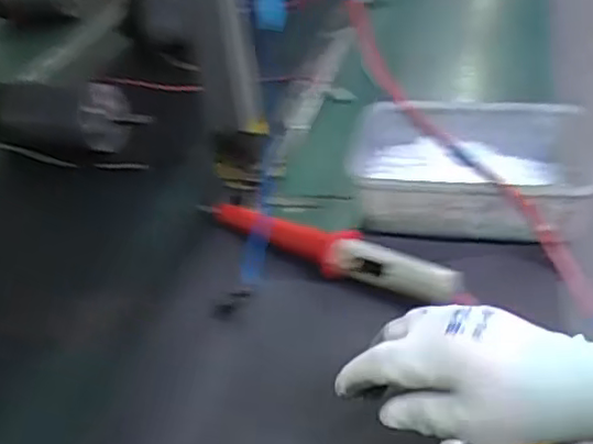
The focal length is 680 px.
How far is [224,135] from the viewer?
67.4 cm

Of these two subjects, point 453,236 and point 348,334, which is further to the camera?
point 453,236

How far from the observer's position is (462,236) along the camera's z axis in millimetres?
628

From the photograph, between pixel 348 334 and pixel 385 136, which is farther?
pixel 385 136

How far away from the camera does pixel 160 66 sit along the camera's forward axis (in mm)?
1118

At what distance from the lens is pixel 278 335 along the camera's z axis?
1.812 feet

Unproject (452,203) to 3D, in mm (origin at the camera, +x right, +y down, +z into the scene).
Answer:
(139, -16, 604)

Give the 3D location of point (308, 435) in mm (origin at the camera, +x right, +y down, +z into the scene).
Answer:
(9, 152, 481)

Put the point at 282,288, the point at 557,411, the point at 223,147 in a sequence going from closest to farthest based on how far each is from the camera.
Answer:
the point at 557,411, the point at 282,288, the point at 223,147

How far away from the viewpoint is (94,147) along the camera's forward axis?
2.815 feet

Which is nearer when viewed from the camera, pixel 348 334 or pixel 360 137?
pixel 348 334

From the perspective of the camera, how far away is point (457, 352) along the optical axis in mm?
352

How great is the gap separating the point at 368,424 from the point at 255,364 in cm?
10.8

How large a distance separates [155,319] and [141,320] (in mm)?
16

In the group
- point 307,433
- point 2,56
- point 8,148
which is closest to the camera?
point 307,433

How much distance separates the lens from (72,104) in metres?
0.852

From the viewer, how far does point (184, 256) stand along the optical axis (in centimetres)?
66.0

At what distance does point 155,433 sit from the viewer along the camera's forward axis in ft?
1.674

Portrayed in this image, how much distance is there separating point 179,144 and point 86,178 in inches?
4.63

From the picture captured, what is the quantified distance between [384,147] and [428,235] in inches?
5.24

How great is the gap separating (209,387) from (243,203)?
0.726 ft

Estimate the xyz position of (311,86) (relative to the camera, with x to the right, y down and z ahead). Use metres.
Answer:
(0.021, -0.186, 0.943)

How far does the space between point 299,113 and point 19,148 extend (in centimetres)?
35.8
